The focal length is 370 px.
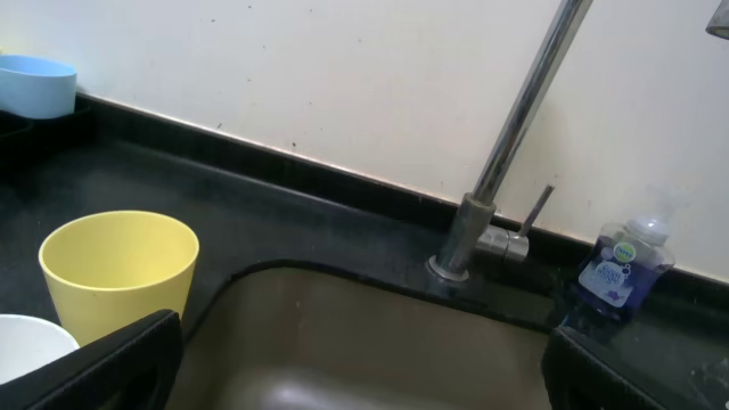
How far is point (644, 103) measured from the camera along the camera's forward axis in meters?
0.472

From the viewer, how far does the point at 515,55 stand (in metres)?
0.450

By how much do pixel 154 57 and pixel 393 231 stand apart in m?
0.382

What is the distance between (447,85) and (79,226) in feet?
1.331

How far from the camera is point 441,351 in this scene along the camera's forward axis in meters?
0.433

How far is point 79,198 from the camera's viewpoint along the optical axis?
378 mm

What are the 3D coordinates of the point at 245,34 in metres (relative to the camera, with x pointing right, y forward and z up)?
(-0.144, 0.455, 0.213)

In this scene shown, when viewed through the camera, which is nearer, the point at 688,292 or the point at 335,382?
the point at 335,382

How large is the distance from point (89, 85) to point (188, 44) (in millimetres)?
153

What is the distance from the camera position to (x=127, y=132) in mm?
495

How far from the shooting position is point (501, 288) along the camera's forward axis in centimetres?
46.4

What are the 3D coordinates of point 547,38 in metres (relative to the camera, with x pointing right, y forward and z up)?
(0.176, 0.354, 0.163)

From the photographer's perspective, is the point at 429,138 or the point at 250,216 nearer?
the point at 250,216

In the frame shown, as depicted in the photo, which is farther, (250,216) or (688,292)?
(688,292)

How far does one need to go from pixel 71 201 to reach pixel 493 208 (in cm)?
44.0

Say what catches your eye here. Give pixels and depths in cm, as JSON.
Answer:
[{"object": "yellow cup", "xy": [120, 273], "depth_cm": 25.5}, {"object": "blue soap bottle", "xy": [620, 269], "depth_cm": 46.9}, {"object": "faucet", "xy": [501, 171], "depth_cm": 39.8}]

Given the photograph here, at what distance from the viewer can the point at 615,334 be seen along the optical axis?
0.450 metres

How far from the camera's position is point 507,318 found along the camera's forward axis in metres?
0.422
